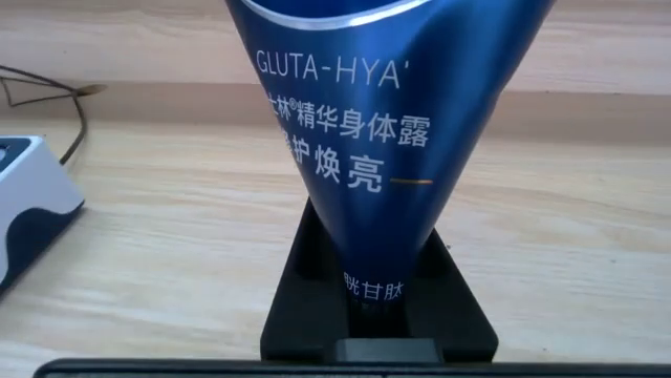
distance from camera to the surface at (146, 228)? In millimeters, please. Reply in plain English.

In camera coordinates, the surface at (146, 228) has a depth of 270 mm.

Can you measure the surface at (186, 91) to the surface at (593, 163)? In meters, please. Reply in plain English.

Measured in 3D, the distance from the surface at (186, 91) to the surface at (593, 163) is 0.486 m.

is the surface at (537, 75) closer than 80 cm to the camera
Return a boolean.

True

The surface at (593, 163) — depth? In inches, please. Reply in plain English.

In this image, the depth of the surface at (593, 163) is roughly 12.0 in.

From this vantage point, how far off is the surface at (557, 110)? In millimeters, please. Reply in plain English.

The surface at (557, 110) is at a depth of 378 mm.

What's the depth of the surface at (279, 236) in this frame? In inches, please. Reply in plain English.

The surface at (279, 236) appears at a camera distance of 10.1 in.

